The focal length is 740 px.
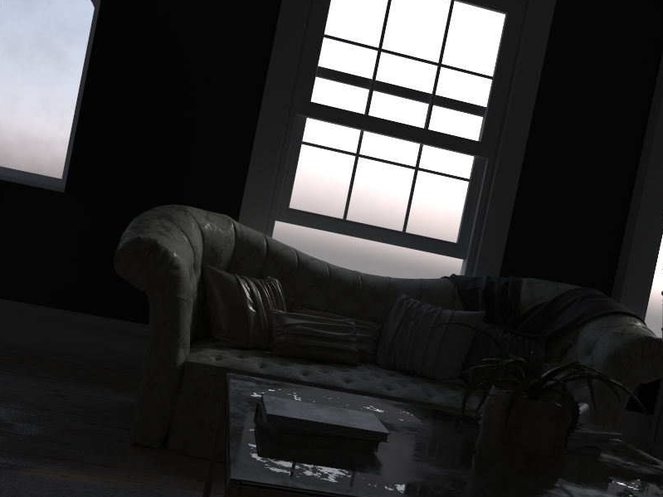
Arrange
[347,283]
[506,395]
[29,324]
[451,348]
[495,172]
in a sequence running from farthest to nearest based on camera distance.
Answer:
[495,172] > [29,324] > [347,283] > [451,348] > [506,395]

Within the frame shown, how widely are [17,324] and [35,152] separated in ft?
3.95

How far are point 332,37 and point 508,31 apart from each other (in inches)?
48.3

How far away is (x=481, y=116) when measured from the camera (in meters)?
5.14

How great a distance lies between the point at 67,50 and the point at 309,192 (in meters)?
1.93

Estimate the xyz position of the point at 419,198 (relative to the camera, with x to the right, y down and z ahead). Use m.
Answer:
(0.61, -0.35, 5.14)

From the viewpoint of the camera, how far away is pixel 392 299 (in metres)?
4.47

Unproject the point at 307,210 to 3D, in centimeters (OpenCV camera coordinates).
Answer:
(-16, -26, 503)

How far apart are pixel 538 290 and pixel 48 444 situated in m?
2.83

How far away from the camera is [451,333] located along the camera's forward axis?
4109 mm

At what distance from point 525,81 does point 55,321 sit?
11.7 ft

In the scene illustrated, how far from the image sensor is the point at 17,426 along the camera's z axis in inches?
129

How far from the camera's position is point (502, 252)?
5.12 m

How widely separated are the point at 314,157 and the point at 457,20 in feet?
4.47

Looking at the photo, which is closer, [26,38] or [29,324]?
[29,324]

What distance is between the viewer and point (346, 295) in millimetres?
4408

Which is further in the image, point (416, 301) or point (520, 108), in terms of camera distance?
point (520, 108)

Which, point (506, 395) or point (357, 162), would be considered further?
point (357, 162)

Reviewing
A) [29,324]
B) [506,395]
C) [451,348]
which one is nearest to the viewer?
[506,395]

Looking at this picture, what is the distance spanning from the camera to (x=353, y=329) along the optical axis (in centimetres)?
408

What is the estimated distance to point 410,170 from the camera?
513 centimetres

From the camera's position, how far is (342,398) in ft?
7.81

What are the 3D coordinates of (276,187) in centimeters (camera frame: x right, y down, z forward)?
(-36, -40, 492)
